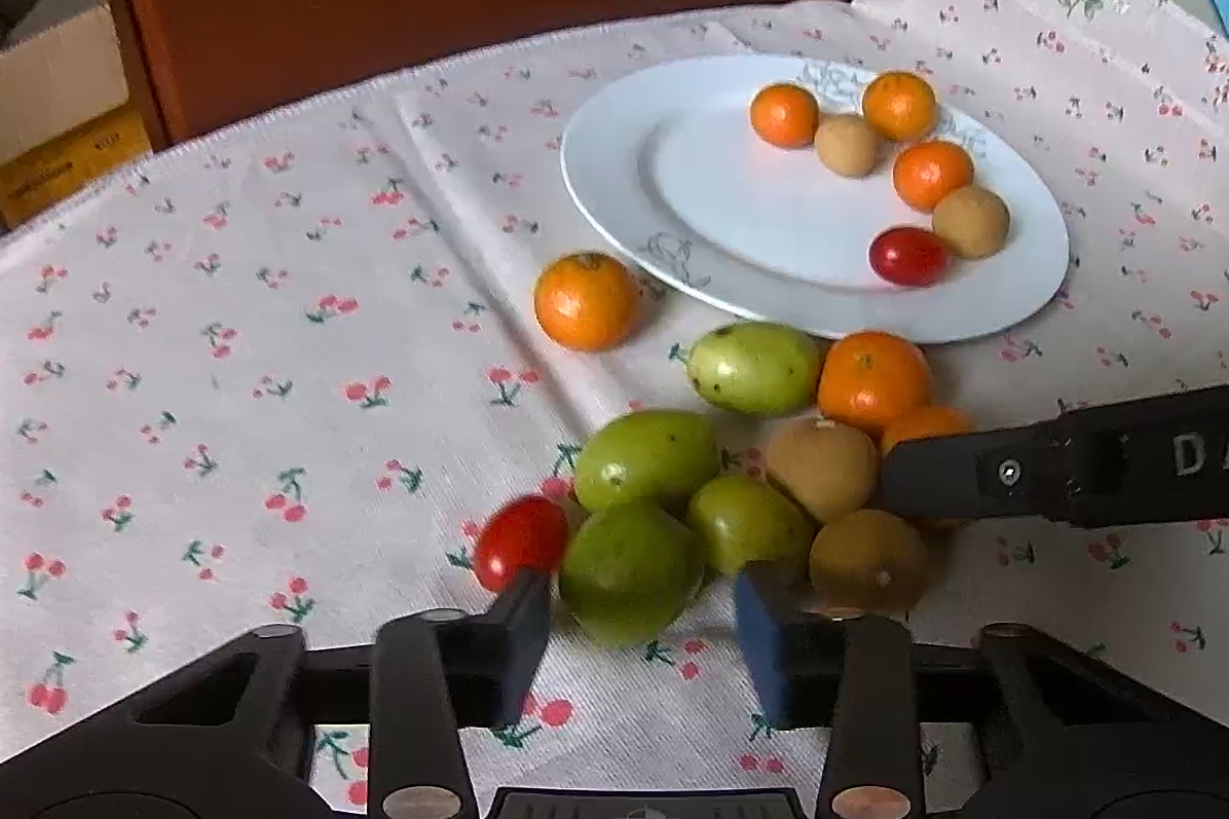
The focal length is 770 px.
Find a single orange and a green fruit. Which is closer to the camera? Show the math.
Single orange: pixel (587, 301), depth ≈ 22.0 cm
Green fruit: pixel (630, 571), depth ≈ 15.6 cm
Depths: 15.6 < 22.0
Answer: green fruit
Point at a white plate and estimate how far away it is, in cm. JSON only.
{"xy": [607, 171], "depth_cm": 28.0}
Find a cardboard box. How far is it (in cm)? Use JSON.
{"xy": [47, 99], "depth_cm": 33.7}
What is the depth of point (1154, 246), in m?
0.29
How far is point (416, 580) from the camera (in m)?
0.18
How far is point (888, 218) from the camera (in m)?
0.28
